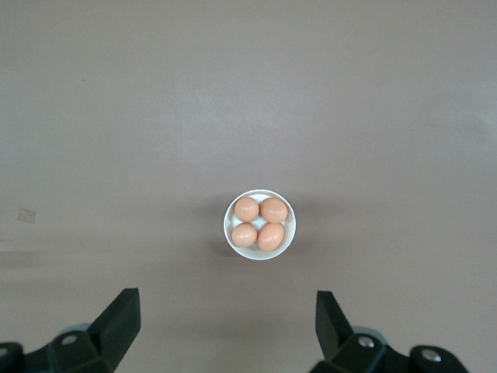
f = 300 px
<question>The topmost egg @ [245, 206] — how wide is it in reality? Answer in a sentence.</question>
<answer>That'd be about 0.039 m.</answer>
<question>The bowl: how wide? Tell me briefly.</question>
<answer>The bowl: about 0.120 m.</answer>
<question>Find the distance between the bowl and the camera. Answer in a sentence.</question>
<answer>That's 0.511 m.</answer>
<question>What's the spatial distance between the bowl @ [252, 252] and the topmost egg @ [245, 206]? Answer in a sentence.</question>
<answer>I'd say 0.084 m.</answer>
